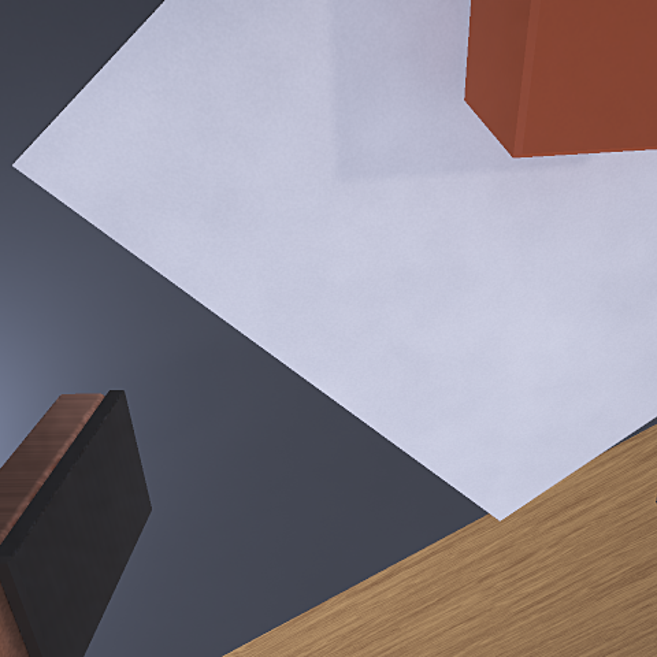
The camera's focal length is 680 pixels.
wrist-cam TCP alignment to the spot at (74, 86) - 70 millimeters to the left; 43 millimeters up
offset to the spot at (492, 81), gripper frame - 19 millimeters to the right; 45 millimeters up; 65 millimeters forward
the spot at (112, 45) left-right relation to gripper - left
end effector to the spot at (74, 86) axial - 71 millimeters
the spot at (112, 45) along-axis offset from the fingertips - 71 millimeters
